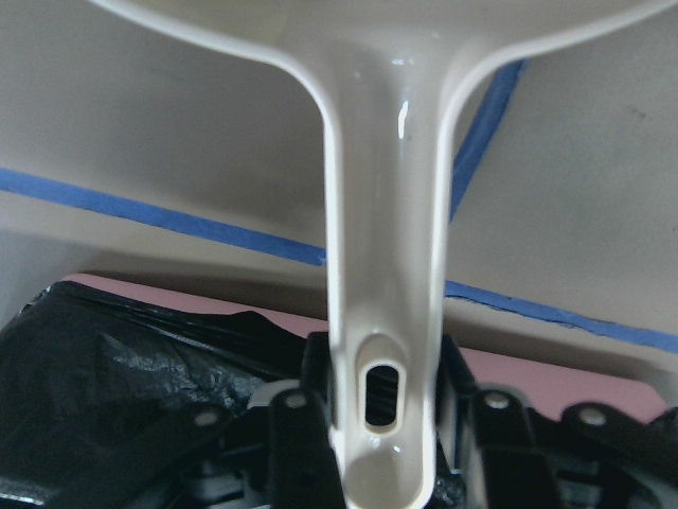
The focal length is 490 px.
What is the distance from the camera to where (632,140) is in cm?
19.0

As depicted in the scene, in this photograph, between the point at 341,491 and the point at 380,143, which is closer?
the point at 341,491

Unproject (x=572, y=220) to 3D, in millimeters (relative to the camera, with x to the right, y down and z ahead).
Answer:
(97, -14, 207)

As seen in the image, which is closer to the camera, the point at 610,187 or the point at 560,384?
the point at 610,187

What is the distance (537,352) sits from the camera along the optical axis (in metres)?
0.245

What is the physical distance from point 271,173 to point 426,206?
7.6 centimetres

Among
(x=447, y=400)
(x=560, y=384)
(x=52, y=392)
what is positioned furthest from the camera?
(x=560, y=384)

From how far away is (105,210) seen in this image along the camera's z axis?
0.202 meters

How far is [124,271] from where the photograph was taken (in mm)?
221

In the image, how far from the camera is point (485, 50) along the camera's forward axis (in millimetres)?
129

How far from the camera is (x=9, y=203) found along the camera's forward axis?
19.9 cm

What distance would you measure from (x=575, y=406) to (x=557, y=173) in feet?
0.382

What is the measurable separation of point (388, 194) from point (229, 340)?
0.094m

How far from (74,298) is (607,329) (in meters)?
0.244

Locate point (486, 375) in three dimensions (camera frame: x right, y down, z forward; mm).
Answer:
(69, 59, 236)

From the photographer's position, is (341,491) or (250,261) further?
(250,261)

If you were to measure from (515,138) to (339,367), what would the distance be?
0.112 metres

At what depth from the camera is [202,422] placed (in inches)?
3.98

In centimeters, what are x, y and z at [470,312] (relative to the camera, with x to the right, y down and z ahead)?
(6.0, 2.8, 23.1)

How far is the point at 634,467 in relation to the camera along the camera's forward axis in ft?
0.304

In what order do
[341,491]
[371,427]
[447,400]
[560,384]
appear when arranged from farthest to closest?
[560,384] > [371,427] > [447,400] > [341,491]

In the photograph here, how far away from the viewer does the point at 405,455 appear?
0.154 m

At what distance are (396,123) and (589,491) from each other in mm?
102
